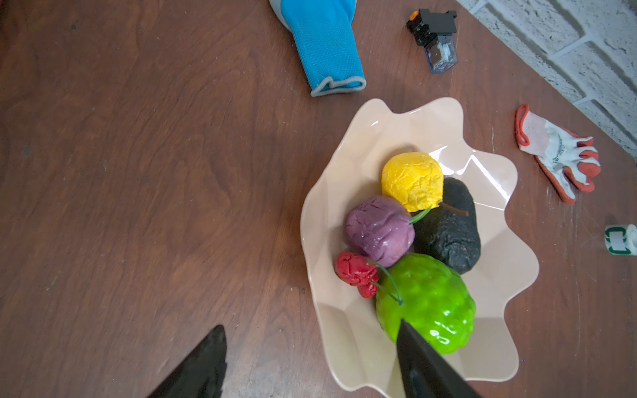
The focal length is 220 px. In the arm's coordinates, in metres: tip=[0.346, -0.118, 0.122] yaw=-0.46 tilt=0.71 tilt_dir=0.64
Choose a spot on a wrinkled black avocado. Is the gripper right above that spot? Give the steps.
Wrinkled black avocado: at (448, 238)
Spot straight below the gripper: (265, 285)
Gap right in the image ≈ 0.160 m
Gap up in the image ≈ 0.038 m
Image right, in the arm's axes = (cos(yaw), sin(yaw)) = (cos(-0.46), sin(-0.46)) = (0.896, -0.444)
Image up, in the arm's axes = (-sin(yaw), cos(yaw)) = (0.444, 0.896)
Move = gap right × image right + gap up × image up = 0.160 × (0.896, -0.444) + 0.038 × (0.444, 0.896) = (0.160, -0.037) m
Goal = tip + move = (0.346, -0.118) + (0.160, -0.037) = (0.506, -0.155) m
Distance to move = √(0.160² + (-0.037)²) = 0.164 m
Lined up (within 0.02 m)? 0.164 ≥ 0.02, so no
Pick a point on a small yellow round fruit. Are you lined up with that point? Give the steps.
Small yellow round fruit: at (412, 171)
Spot straight below the gripper: (265, 285)
Gap right in the image ≈ 0.117 m
Gap up in the image ≈ 0.093 m
Image right, in the arm's axes = (cos(yaw), sin(yaw)) = (cos(-0.46), sin(-0.46)) = (0.896, -0.444)
Image up, in the arm's axes = (-sin(yaw), cos(yaw)) = (0.444, 0.896)
Move = gap right × image right + gap up × image up = 0.117 × (0.896, -0.444) + 0.093 × (0.444, 0.896) = (0.146, 0.031) m
Goal = tip + move = (0.346, -0.118) + (0.146, 0.031) = (0.492, -0.087) m
Distance to move = √(0.146² + 0.031²) = 0.149 m
Lined up (within 0.02 m)? 0.149 ≥ 0.02, so no
